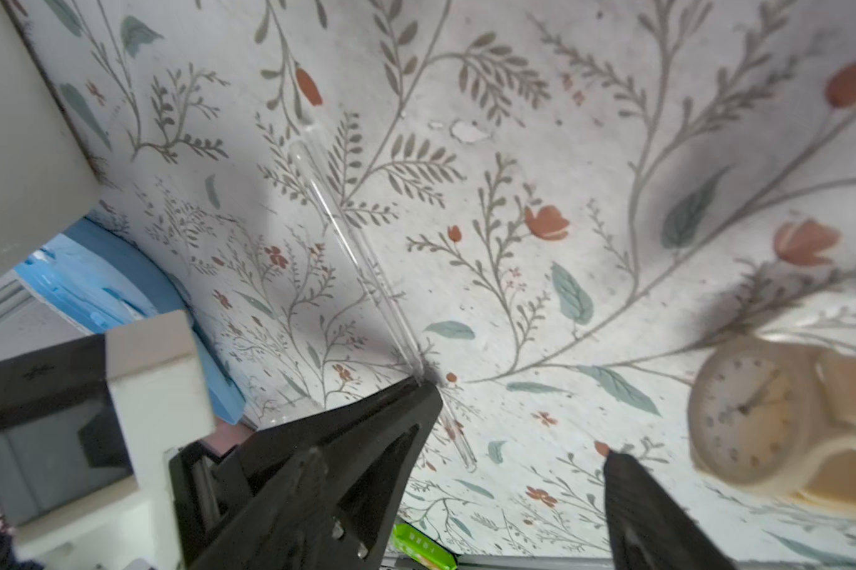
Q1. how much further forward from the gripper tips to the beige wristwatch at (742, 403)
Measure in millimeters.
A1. Roughly 7 millimeters

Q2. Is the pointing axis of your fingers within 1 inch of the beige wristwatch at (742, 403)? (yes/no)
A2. No

